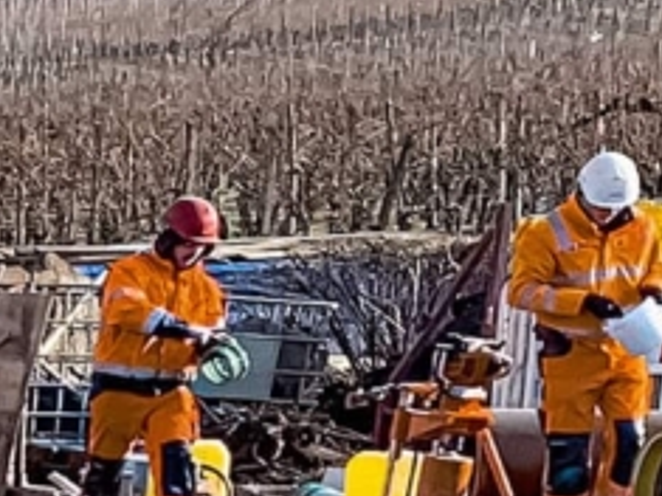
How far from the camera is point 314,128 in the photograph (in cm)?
5058

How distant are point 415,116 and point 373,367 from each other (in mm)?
27856

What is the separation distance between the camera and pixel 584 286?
16089mm

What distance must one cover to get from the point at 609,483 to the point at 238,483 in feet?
16.0

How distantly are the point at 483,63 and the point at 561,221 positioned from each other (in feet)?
206

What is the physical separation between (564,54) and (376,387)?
5608 cm

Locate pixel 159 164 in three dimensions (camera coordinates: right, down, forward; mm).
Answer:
(-2067, -1003, 48907)

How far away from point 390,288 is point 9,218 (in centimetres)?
2113

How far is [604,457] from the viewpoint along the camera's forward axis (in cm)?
1633

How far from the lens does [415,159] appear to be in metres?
47.9

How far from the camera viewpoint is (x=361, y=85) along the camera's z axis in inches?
2574

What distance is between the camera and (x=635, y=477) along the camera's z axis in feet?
49.8

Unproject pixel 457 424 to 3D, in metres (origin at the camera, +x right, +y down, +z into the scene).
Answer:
(0.51, 0.72, 16.66)

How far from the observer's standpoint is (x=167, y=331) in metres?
16.4

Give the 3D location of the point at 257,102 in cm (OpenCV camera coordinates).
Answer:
(-107, -211, 5921)

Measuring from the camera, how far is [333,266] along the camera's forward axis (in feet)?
85.4

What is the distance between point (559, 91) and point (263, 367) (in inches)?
1157

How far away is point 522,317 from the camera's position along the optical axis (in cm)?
2064
